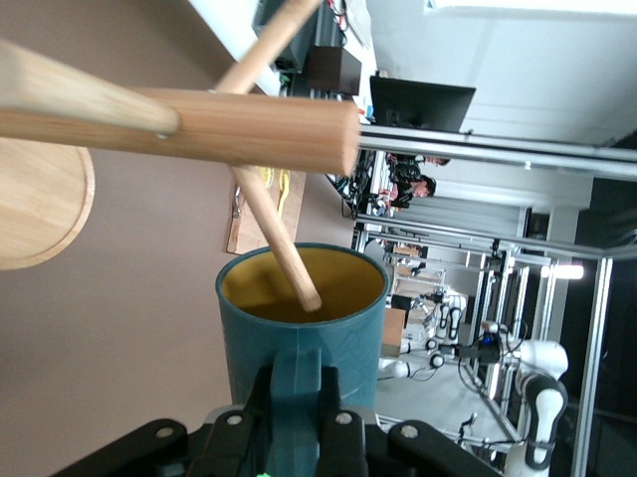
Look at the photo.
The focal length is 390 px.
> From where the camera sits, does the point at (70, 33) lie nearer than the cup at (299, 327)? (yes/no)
No
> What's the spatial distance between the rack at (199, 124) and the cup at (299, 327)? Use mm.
77 millimetres
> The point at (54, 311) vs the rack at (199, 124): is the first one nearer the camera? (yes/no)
No
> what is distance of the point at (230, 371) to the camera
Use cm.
16.8 centimetres
